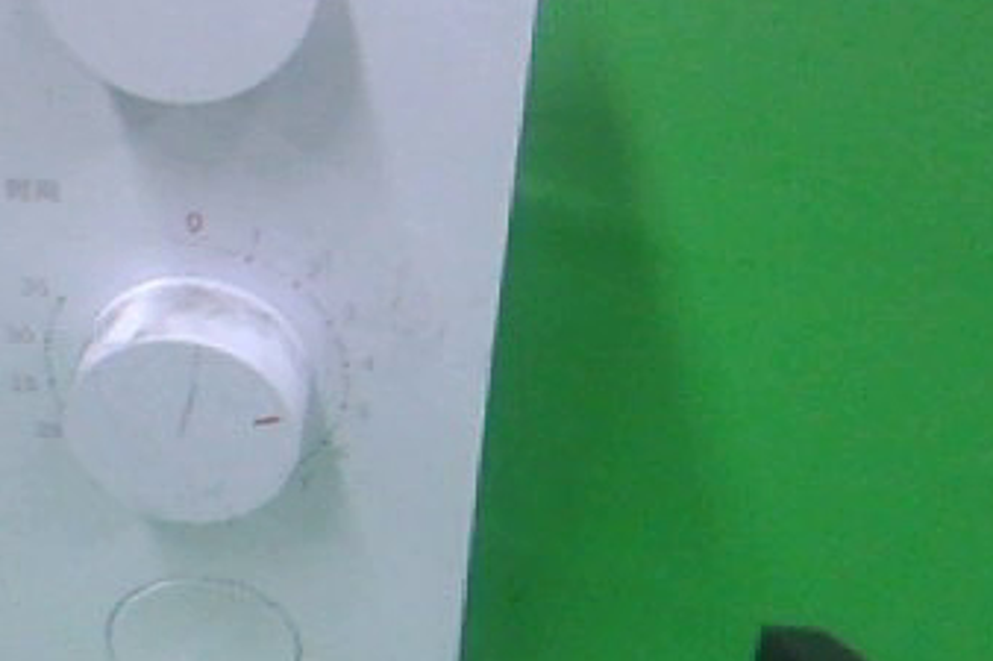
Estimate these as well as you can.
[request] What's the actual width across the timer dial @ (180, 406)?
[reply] The true width of the timer dial @ (180, 406) is 3.5 centimeters.
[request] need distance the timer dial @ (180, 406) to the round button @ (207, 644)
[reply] The 3D distance between the timer dial @ (180, 406) and the round button @ (207, 644) comes to 6.4 centimeters.
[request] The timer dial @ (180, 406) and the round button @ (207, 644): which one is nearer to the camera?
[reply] Depth-wise, of the timer dial @ (180, 406) and the round button @ (207, 644), the nearer is the timer dial.
